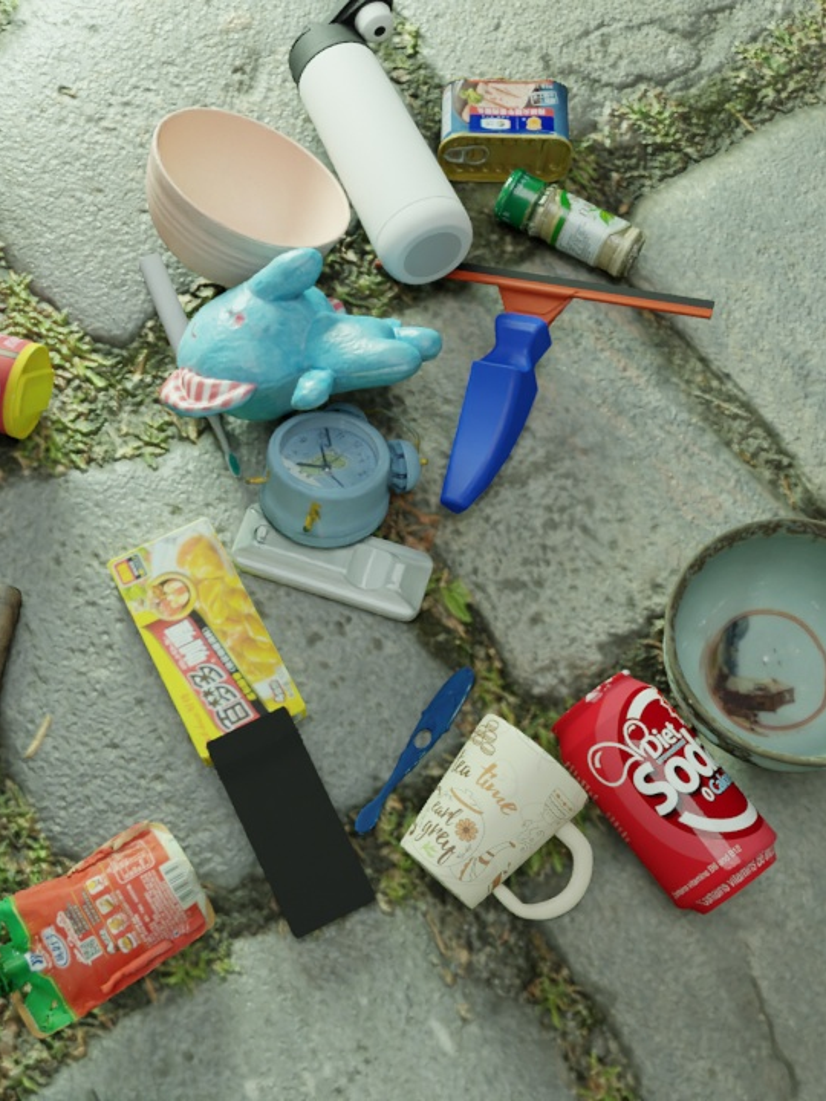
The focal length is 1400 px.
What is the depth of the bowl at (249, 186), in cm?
99.9
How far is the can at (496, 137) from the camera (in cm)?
105.2
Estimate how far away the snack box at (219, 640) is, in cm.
92.5
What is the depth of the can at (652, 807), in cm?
86.3
